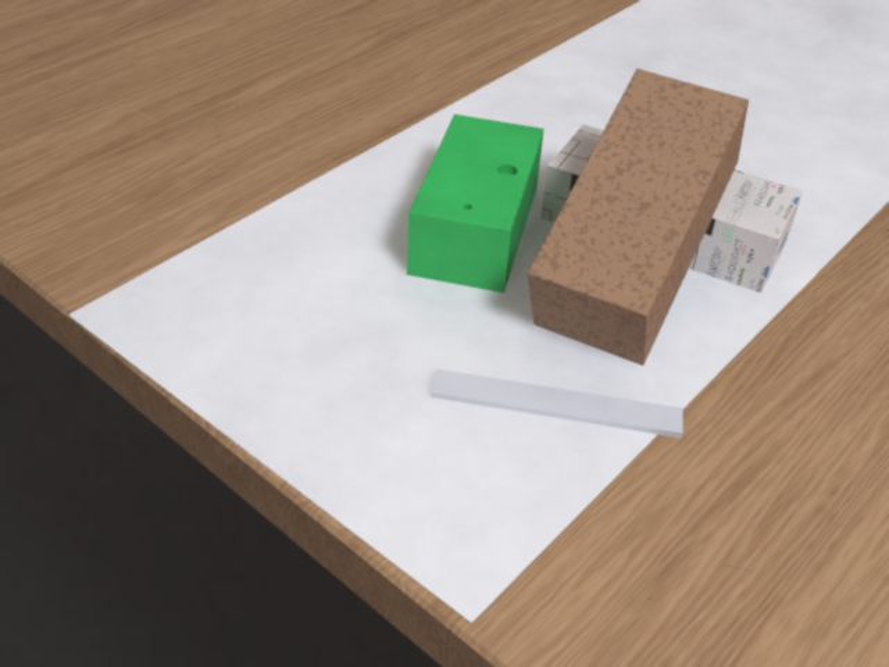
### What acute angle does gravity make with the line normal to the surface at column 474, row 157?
approximately 0 degrees

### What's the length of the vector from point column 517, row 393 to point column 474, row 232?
approximately 3.2 inches

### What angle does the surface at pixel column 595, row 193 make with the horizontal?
approximately 22 degrees

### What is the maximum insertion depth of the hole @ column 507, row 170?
approximately 0.2 inches

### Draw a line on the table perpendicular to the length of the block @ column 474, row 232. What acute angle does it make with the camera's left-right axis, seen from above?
approximately 11 degrees

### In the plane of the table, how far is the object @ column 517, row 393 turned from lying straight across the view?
approximately 10 degrees

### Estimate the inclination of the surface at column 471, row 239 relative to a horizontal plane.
approximately 90 degrees

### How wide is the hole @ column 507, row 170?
approximately 0.4 inches

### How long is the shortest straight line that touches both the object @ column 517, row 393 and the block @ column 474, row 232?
approximately 2.4 inches

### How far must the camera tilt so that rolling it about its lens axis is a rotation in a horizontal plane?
approximately 48 degrees

